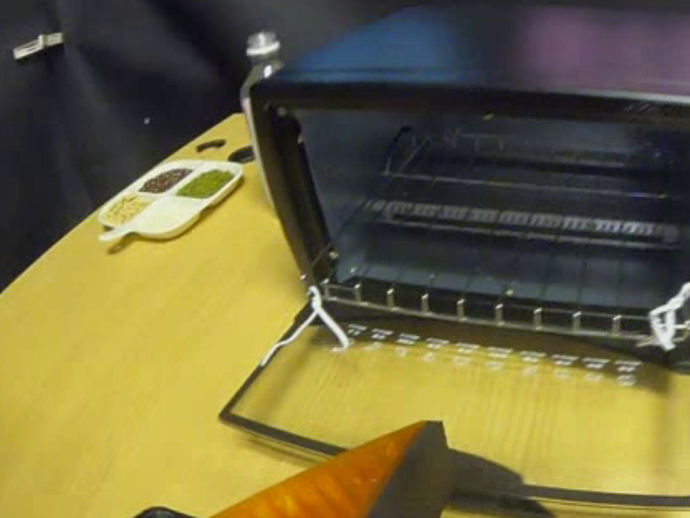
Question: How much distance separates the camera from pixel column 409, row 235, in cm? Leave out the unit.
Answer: 40.8

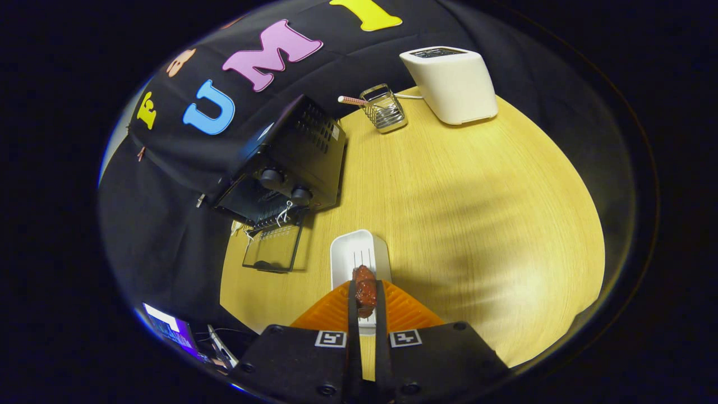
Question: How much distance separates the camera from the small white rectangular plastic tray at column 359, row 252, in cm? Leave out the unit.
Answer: 25.0

